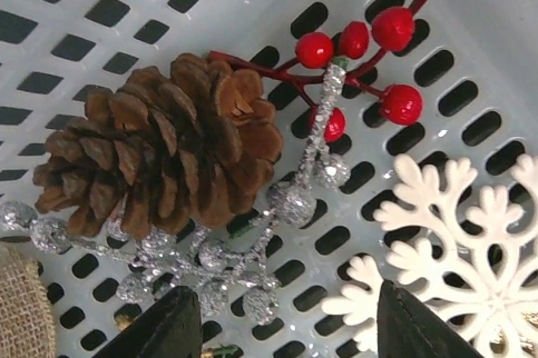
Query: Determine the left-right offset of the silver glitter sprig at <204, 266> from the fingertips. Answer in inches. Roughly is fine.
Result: Left 1 inch
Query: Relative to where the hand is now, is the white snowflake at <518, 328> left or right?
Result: Right
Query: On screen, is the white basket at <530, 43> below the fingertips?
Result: No
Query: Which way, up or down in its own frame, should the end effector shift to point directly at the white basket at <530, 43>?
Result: Up
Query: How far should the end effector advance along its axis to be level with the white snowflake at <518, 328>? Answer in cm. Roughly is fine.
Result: Roughly 1 centimetre
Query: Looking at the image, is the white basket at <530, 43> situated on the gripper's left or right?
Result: Right
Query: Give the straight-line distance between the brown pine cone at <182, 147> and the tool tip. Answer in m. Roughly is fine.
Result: Roughly 0.04 metres
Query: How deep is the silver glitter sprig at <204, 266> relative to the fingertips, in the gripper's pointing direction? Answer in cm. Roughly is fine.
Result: Roughly 2 centimetres
